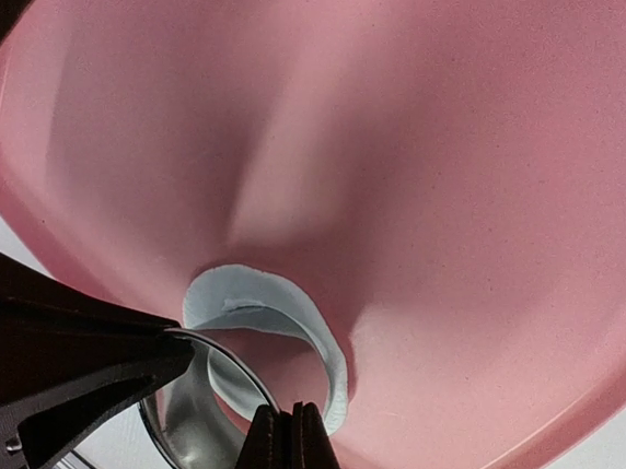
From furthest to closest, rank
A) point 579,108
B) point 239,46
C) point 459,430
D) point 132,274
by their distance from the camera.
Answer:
point 132,274, point 459,430, point 239,46, point 579,108

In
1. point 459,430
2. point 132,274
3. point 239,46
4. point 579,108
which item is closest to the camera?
point 579,108

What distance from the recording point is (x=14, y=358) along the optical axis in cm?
5.9

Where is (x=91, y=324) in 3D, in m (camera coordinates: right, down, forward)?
(-0.060, 0.025, 0.089)

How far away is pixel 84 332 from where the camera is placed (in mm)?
88

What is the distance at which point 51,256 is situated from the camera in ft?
0.523

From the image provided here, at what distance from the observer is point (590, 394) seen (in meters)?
0.106

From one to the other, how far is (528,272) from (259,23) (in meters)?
0.110

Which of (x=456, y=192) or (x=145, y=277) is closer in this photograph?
(x=456, y=192)

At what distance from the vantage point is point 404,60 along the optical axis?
0.094 meters

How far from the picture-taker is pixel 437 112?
3.77 inches

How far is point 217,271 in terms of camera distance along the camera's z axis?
13.2 cm

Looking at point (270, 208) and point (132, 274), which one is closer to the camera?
point (270, 208)

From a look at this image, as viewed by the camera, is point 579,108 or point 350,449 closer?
point 579,108

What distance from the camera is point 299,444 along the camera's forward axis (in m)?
0.074

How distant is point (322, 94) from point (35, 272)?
0.094m

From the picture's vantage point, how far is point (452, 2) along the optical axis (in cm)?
8.4

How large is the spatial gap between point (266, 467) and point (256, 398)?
0.168ft

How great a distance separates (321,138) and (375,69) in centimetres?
2.6

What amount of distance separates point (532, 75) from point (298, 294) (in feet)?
0.325

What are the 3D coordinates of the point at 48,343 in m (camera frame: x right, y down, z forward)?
(-0.061, 0.026, 0.070)

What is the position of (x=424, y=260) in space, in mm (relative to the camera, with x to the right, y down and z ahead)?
(33, 8, 110)

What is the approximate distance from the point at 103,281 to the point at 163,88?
0.095 metres
